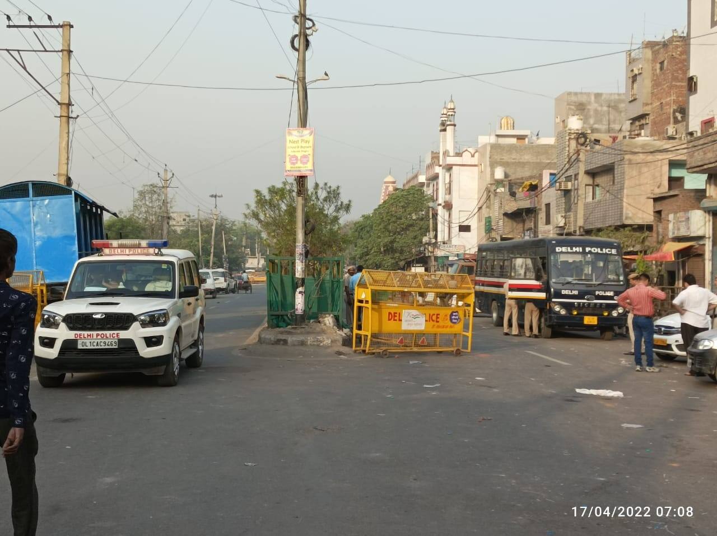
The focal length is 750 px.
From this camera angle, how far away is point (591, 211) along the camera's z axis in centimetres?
3919

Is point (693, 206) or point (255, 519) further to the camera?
point (693, 206)

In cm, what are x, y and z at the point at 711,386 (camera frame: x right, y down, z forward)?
(566, 190, 1209)

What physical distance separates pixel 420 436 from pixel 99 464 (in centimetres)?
315

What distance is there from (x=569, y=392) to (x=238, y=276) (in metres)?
61.6

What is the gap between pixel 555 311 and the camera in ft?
66.3

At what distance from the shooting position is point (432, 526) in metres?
4.94

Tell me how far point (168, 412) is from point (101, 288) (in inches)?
141

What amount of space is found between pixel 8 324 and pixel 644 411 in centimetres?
806

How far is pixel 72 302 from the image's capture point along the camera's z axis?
35.6 feet

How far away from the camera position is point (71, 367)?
10398mm

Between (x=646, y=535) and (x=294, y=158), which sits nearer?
(x=646, y=535)

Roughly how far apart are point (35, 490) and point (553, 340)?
18.0 metres

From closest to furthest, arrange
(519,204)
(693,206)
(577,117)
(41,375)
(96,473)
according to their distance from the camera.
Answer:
(96,473) → (41,375) → (693,206) → (577,117) → (519,204)

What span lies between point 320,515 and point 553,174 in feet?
144

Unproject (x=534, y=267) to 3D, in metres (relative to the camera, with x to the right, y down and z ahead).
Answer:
(5.07, -0.02, 21.67)

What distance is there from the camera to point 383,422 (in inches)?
334

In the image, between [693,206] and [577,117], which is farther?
[577,117]

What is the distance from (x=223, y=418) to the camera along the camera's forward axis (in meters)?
8.68

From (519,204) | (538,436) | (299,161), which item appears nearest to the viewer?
(538,436)

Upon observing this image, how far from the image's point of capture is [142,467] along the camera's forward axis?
6410mm

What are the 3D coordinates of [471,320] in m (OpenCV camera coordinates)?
(2.40, 1.10, 15.97)

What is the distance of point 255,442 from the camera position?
7.39 meters
